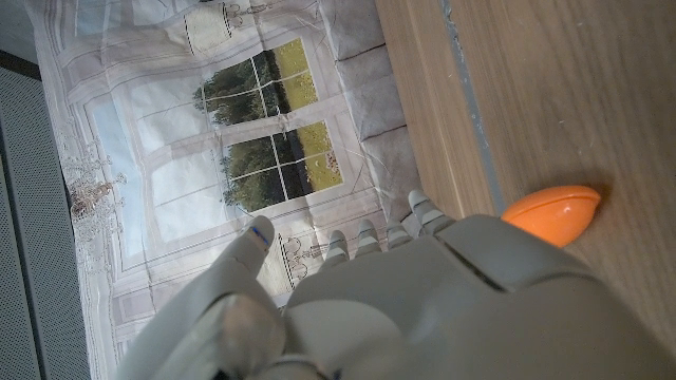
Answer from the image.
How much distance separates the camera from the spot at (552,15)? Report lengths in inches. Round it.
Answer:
6 in
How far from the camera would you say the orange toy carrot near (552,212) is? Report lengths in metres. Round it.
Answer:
0.15 m
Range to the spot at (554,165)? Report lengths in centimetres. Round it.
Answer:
17 cm
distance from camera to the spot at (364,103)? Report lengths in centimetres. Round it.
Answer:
53 cm
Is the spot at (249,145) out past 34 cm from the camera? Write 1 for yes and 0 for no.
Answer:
1
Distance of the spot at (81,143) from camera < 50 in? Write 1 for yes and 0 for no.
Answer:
1
